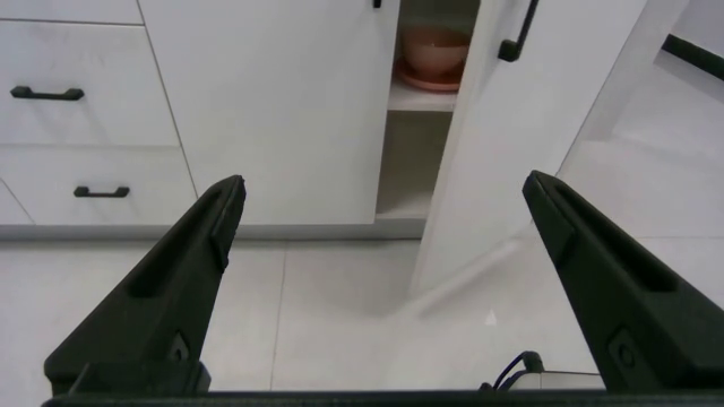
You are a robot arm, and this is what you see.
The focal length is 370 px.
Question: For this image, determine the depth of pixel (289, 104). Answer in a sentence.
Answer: From the viewpoint of this photo, pixel (289, 104) is 65.7 centimetres away.

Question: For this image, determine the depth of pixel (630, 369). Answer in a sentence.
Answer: From the viewpoint of this photo, pixel (630, 369) is 8.0 centimetres away.

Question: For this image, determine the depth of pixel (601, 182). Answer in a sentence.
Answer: From the viewpoint of this photo, pixel (601, 182) is 125.9 centimetres away.

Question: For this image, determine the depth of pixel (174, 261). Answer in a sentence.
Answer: From the viewpoint of this photo, pixel (174, 261) is 8.9 centimetres away.

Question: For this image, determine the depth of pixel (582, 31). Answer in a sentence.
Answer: From the viewpoint of this photo, pixel (582, 31) is 53.8 centimetres away.

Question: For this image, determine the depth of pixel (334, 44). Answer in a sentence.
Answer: From the viewpoint of this photo, pixel (334, 44) is 59.8 centimetres away.

